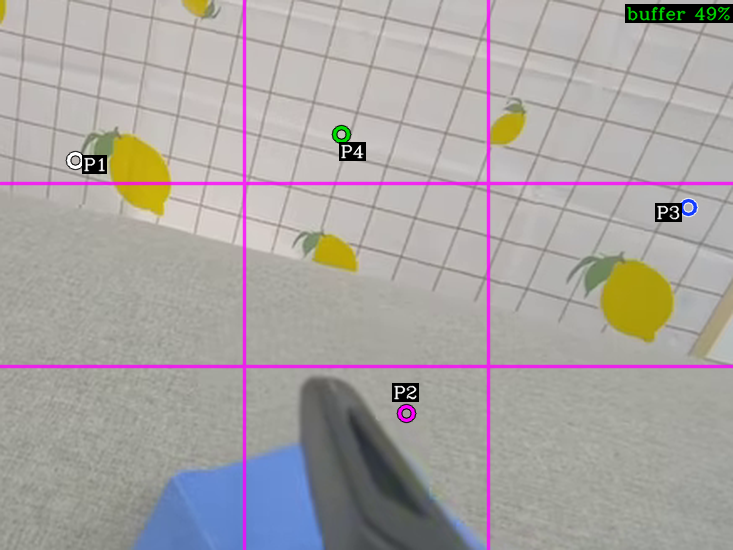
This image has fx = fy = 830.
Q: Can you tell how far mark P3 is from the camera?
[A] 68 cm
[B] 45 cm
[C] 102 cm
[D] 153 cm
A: C
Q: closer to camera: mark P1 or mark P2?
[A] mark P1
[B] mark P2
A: B
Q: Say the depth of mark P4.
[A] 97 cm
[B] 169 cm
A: A
